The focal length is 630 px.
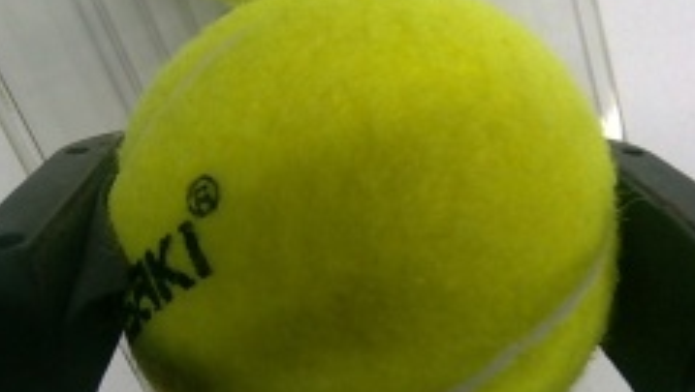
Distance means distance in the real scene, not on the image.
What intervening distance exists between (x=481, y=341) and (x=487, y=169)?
0.018m

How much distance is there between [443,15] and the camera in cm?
7.0

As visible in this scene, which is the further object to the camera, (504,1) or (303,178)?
(504,1)

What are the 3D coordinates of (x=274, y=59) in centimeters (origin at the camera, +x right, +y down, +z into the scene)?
(-0.8, -1.5, 6.8)

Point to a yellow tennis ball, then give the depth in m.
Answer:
(364,222), 0.064 m

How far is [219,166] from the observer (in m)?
0.067

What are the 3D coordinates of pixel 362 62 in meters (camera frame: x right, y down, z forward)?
(0.001, -0.014, 0.066)

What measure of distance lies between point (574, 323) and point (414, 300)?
2.0cm

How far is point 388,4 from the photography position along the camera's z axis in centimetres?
7.1

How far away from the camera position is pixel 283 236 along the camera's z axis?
65mm

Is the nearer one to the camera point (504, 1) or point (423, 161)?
point (423, 161)

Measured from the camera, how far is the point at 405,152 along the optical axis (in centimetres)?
6.4

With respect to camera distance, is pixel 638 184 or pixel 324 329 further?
pixel 638 184

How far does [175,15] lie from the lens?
16.7 cm

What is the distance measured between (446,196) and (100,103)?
0.133m

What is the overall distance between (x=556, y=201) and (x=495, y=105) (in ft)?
0.039

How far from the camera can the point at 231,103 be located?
0.222 ft

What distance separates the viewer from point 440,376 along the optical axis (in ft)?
0.215
